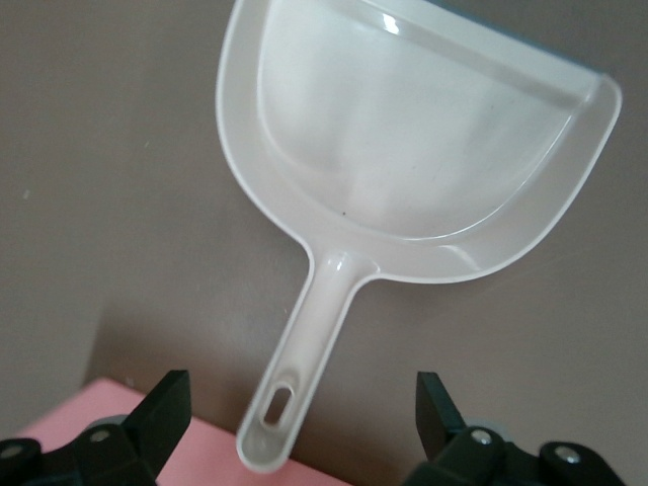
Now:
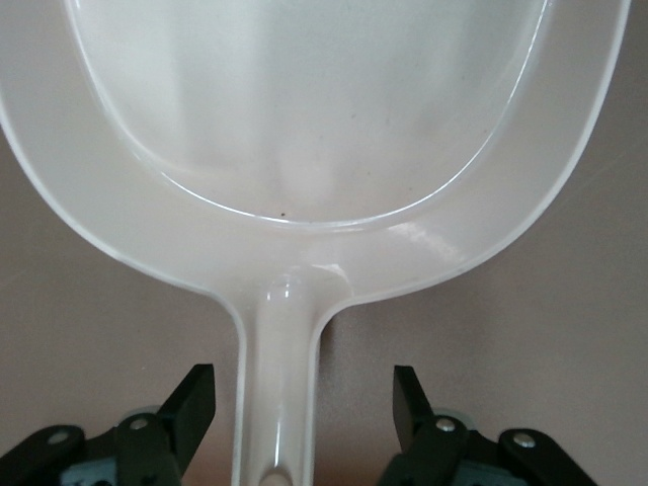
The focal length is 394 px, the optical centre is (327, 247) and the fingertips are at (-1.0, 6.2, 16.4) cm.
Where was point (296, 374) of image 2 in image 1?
[331, 312]
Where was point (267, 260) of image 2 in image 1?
[330, 240]
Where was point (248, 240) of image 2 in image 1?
[321, 223]
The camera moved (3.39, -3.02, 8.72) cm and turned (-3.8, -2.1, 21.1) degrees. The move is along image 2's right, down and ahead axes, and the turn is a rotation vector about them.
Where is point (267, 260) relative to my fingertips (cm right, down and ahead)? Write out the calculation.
Match in image 1: (330, 240)
Lens distortion: small
Corrected for the turn = (330, 240) rotated by (3.8, 2.1, -21.1) degrees = (337, 211)
Shift in x = 337 - 267 = 70 px
Pixels from centre = 337 - 327 = 10 px
Depth = (focal length × move right - pixels from centre × move ahead) / shift = (394 × 3.39 - 10 × 8.72) / 70 = (1335.66 - 87.2) / 70 = 1248.46 / 70 = 17.8 cm
Right of the camera = (x - centre x) × depth / focal length = (267 - 327) × 17.8 / 394 = -2.7 cm
Down from the camera = (y - centre y) × depth / focal length = (260 - 247) × 17.8 / 394 = 0.6 cm
Offset = (right, down, depth) - fingertips = (-2.7, 0.6, 17.8) - (-1.0, 6.2, 16.4) = (-1.7, -5.6, 1.4) cm
If I closed now, would that point be between the fingertips? no
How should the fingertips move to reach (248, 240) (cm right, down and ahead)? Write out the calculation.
Match in image 1: (321, 223)
Lens distortion: small
Corrected for the turn = (321, 223) rotated by (3.8, 2.1, -21.1) degrees = (322, 198)
Shift in x = 322 - 248 = 74 px
Pixels from centre = 322 - 327 = -5 px
Depth = (focal length × move right - pixels from centre × move ahead) / shift = (394 × 3.39 - (-5) × 8.72) / 74 = (1335.66 - (-43.6)) / 74 = 1379.26 / 74 = 18.6 cm
Right of the camera = (x - centre x) × depth / focal length = (248 - 327) × 18.6 / 394 = -3.7 cm
Down from the camera = (y - centre y) × depth / focal length = (240 - 247) × 18.6 / 394 = -0.3 cm
Offset = (right, down, depth) - fingertips = (-3.7, -0.3, 18.6) - (-1.0, 6.2, 16.4) = (-2.7, -6.5, 2.2) cm
If I closed now, would that point be between the fingertips? no
